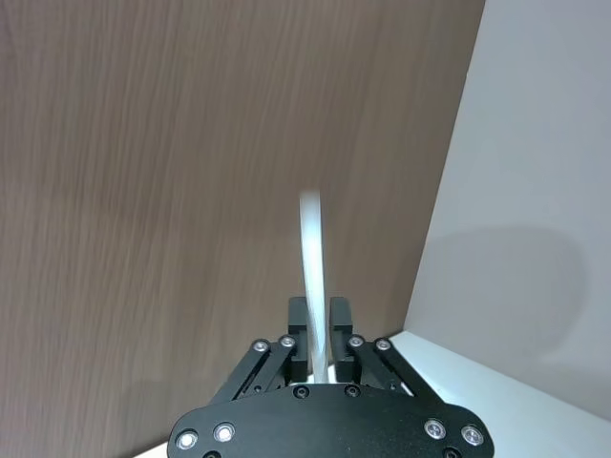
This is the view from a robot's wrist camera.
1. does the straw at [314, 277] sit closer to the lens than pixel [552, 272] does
yep
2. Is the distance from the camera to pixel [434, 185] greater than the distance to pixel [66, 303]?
yep
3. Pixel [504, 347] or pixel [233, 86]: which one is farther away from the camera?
pixel [504, 347]
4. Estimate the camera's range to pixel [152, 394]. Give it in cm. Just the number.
32.3
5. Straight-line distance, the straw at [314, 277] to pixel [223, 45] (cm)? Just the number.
21.1
